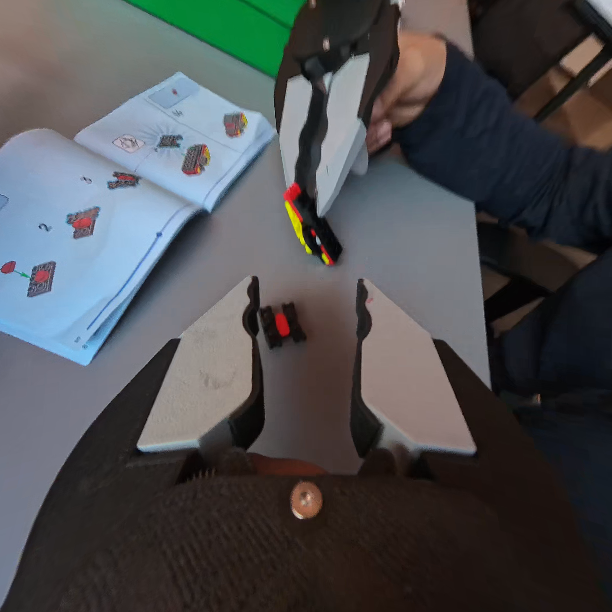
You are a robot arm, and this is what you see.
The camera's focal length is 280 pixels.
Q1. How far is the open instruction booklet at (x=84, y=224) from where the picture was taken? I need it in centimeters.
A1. 15.9 cm

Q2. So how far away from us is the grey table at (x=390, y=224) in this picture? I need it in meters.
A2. 0.274 m

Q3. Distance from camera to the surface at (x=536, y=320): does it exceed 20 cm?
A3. Yes

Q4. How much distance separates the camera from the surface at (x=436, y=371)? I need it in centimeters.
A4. 8.0 cm

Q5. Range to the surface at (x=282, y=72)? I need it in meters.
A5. 0.215 m

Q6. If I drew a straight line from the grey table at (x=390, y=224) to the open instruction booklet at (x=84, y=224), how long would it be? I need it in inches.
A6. 9.5 in

